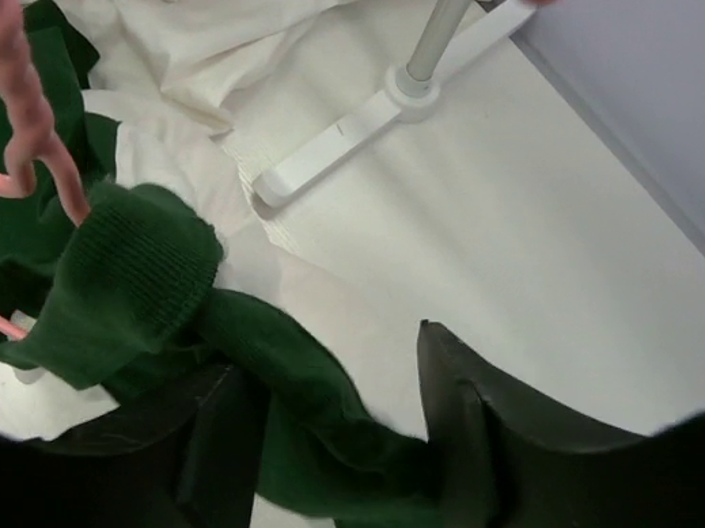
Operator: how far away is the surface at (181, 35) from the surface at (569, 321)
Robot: 0.441 meters
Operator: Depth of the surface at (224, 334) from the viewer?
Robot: 0.115 meters
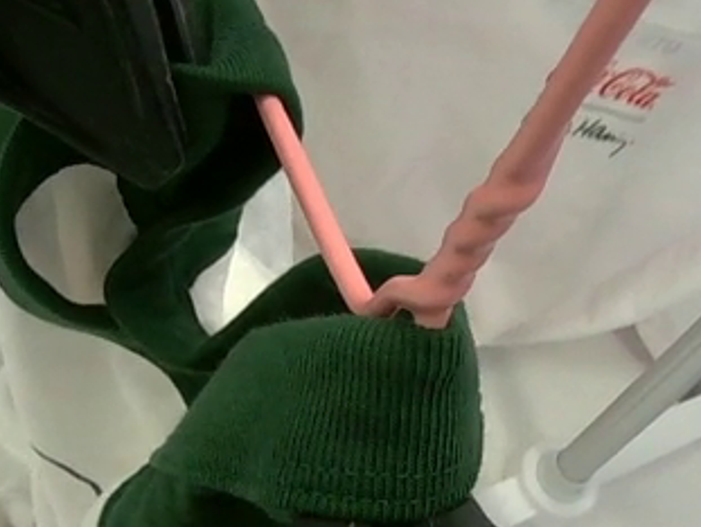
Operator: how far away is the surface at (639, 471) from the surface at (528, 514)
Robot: 0.115 meters
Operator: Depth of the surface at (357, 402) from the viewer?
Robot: 0.109 meters
